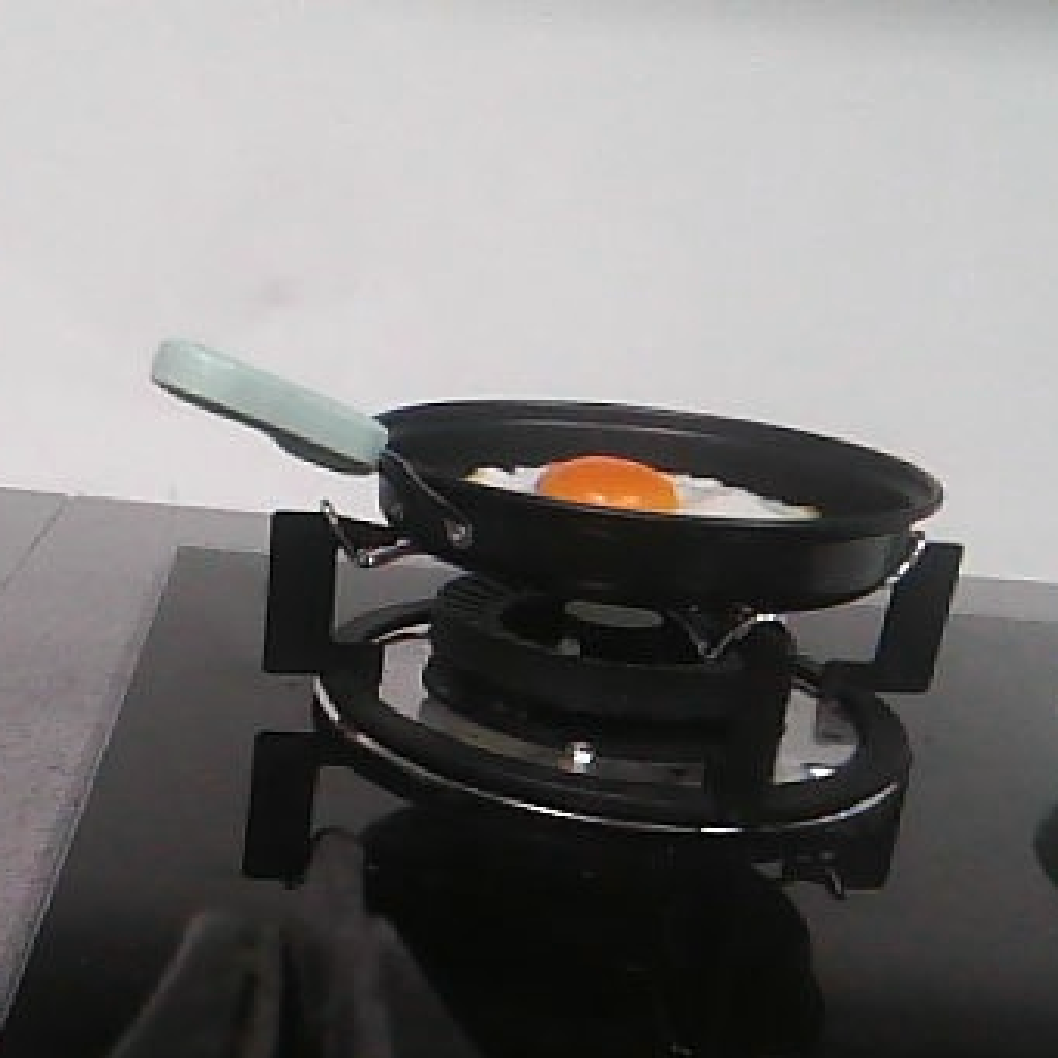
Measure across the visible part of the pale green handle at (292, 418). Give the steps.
Physical size ≈ 6.2 cm
Endpoints: (154, 357), (380, 458)
Apparent size = sqrt((380 - 154)^2 + (458 - 357)^2) = 248 px
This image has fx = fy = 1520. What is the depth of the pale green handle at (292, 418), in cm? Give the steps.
Distance from the camera = focal length * physical size / apparent size = 1520 * 6.2 / 248 = 38.0 cm
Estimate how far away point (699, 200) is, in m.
0.680
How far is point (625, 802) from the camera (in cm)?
39.3
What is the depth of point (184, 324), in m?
0.699
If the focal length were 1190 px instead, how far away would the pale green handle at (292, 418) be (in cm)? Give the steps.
Distance from the camera = focal length * physical size / apparent size = 1190 * 6.2 / 248 = 29.8 cm
